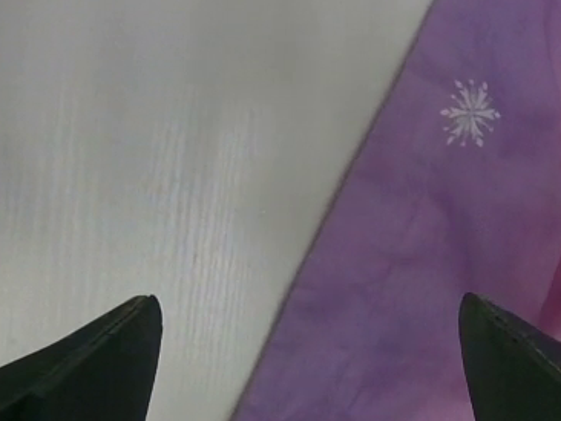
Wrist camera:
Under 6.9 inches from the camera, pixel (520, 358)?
Yep.
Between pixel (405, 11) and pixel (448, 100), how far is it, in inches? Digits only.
2
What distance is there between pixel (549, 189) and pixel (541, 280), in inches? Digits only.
3
